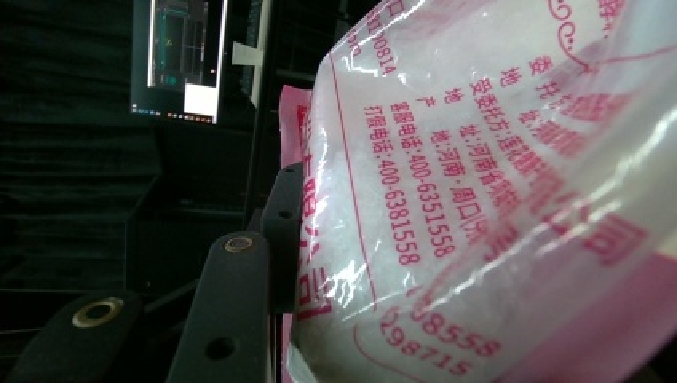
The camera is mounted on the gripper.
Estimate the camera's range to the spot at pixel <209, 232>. I'd estimate 1.580 metres.
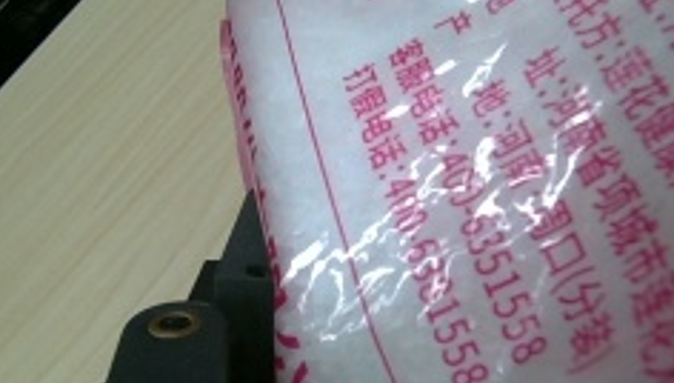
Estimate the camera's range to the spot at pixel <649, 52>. I'd estimate 0.079 metres.
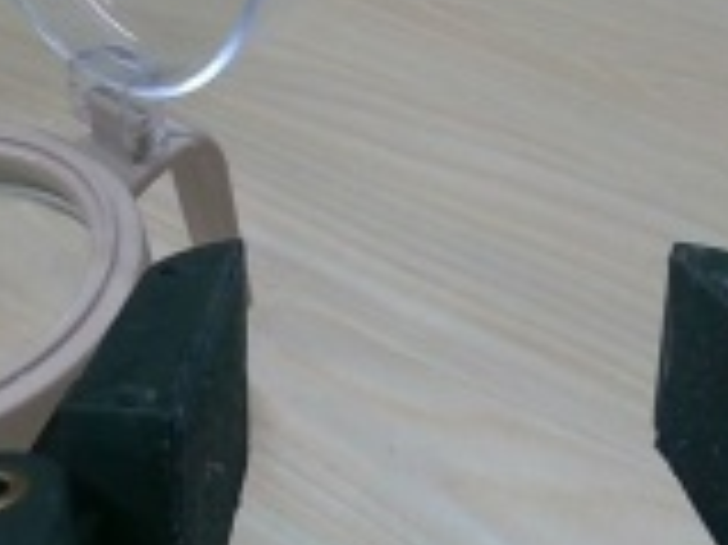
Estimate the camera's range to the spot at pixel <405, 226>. I'd estimate 0.316 metres.
